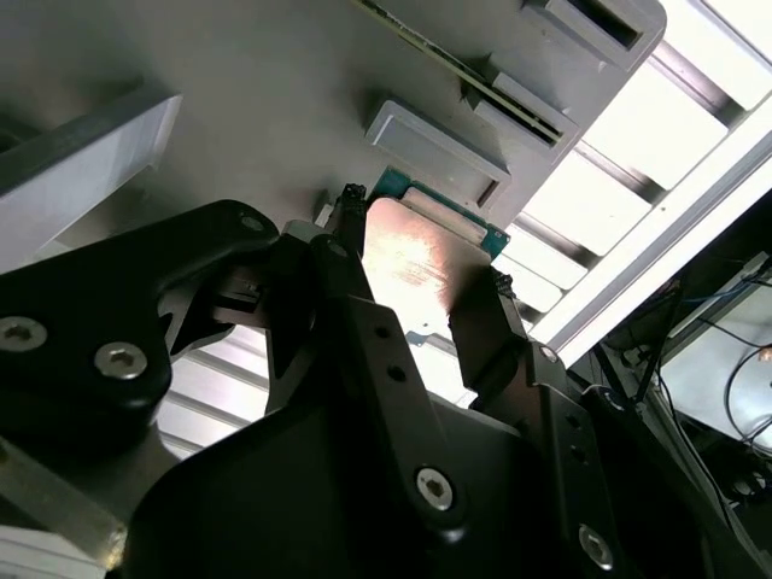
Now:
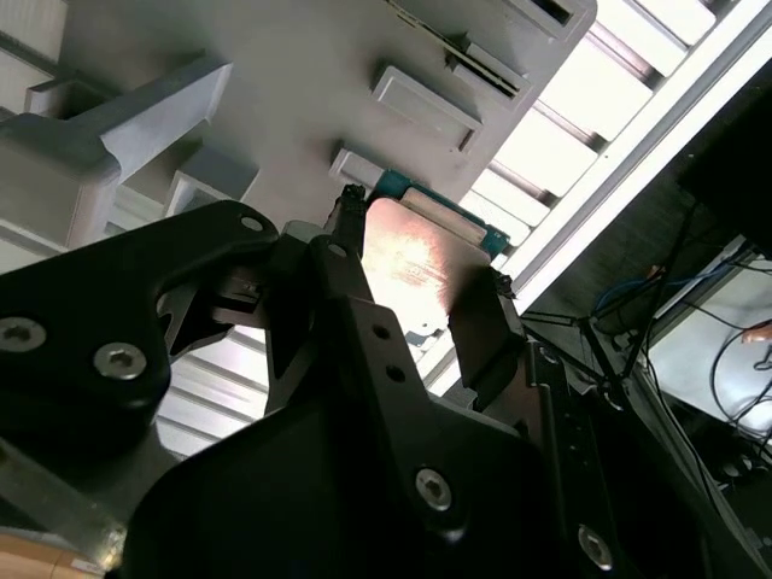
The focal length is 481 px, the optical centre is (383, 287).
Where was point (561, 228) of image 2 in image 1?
[600, 293]
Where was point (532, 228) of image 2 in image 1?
[564, 291]
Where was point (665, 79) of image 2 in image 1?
[746, 113]
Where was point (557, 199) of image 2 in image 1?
[597, 258]
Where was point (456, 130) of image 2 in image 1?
[475, 182]
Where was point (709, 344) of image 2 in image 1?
[725, 362]
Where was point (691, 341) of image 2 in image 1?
[706, 360]
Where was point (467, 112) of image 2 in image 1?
[490, 159]
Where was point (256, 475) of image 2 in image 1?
on the gripper
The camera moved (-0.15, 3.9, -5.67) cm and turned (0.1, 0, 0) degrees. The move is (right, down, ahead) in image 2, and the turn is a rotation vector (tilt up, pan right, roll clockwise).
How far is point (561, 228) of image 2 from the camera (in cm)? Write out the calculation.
In image 1: (600, 293)
Lens distortion: small
Without the rotation = (600, 293) rotated by (-0.1, 0, 0) degrees = (600, 294)
Disparity in y = 294 - 228 = 66 px
Pixels from centre = 294 - 287 = 7 px
Depth = (focal length × move down - pixels from centre × move ahead) / disparity = (481 × 3.9 - 7 × (-5.67)) / 66 = (1875.9 - (-39.69)) / 66 = 1915.59 / 66 = 29.0 cm
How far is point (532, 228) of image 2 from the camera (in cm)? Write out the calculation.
In image 1: (564, 291)
Lens distortion: small
Without the rotation = (564, 291) rotated by (-0.1, 0, 0) degrees = (564, 292)
Disparity in y = 292 - 228 = 64 px
Pixels from centre = 292 - 287 = 5 px
Depth = (focal length × move down - pixels from centre × move ahead) / disparity = (481 × 3.9 - 5 × (-5.67)) / 64 = (1875.9 - (-28.35)) / 64 = 1904.25 / 64 = 29.8 cm
